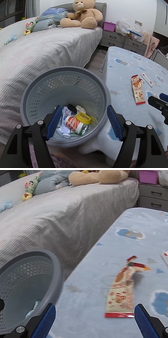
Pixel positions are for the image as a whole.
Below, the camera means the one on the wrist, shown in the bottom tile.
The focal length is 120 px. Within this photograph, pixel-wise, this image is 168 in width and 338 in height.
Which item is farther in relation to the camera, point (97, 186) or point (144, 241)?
point (97, 186)

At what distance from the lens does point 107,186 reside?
33.36 inches

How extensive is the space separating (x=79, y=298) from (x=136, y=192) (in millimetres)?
1361

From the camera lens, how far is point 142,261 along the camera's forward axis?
25.3 centimetres

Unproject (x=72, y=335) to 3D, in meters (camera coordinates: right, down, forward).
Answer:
(-0.020, 0.125, 0.161)

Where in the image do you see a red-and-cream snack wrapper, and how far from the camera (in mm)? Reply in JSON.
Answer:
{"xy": [121, 293], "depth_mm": 183}

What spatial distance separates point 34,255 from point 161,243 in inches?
14.50

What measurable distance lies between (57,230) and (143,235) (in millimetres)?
365

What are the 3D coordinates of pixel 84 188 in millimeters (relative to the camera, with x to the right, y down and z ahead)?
(-9, -502, 851)

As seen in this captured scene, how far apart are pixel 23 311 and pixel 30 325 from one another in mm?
418

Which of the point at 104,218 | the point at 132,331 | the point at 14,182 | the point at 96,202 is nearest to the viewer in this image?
the point at 132,331

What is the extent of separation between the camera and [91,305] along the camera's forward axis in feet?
0.653

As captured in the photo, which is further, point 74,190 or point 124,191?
point 124,191

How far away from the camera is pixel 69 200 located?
0.607 meters

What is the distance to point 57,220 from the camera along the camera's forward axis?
534mm

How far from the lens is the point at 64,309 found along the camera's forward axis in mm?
202

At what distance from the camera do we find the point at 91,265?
0.275 meters

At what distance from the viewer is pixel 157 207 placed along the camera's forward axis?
1219 millimetres
